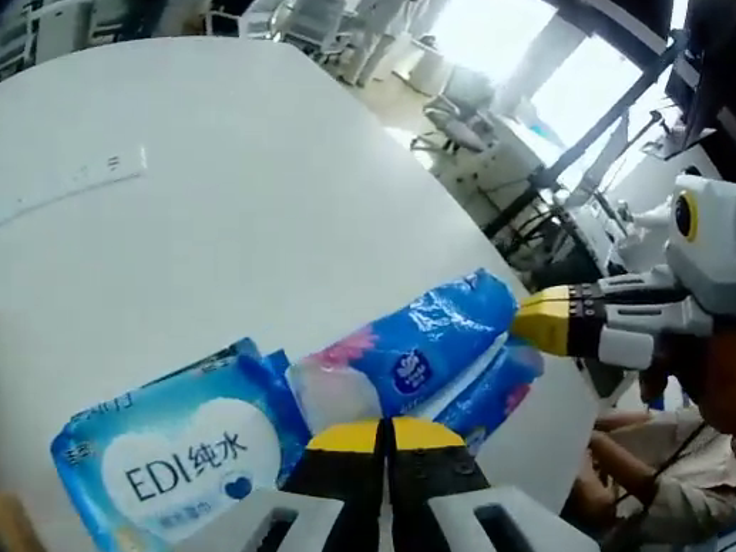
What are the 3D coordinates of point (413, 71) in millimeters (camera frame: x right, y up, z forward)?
(605, 2947, 3571)

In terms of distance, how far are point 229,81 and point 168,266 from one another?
1.338 ft

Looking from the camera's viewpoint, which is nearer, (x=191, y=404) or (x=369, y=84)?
(x=191, y=404)

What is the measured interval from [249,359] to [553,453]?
1.150ft

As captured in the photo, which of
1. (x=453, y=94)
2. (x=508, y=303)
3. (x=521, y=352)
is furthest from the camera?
(x=453, y=94)

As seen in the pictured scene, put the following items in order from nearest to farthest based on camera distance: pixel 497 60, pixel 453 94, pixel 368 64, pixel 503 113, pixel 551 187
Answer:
pixel 551 187 < pixel 453 94 < pixel 503 113 < pixel 368 64 < pixel 497 60

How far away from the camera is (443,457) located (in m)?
0.075

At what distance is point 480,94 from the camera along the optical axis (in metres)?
2.215

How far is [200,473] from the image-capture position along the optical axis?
112 mm

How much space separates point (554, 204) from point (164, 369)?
2.053 feet

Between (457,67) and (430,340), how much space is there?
8.436 ft

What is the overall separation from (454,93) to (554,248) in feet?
4.753

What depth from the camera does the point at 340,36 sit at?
2166 mm

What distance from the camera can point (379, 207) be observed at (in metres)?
0.376

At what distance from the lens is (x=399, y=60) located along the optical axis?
3.341m

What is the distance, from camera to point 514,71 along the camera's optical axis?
3.113 meters

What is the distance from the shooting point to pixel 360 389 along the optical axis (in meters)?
0.111

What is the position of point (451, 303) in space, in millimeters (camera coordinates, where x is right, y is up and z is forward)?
(42, -14, 146)

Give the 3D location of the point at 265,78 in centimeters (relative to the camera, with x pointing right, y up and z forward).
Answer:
(-20.6, 38.4, 47.1)

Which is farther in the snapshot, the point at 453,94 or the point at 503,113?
the point at 503,113

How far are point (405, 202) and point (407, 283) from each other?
0.143 metres

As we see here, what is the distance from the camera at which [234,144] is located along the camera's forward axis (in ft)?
1.061

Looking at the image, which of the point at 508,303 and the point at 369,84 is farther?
the point at 369,84
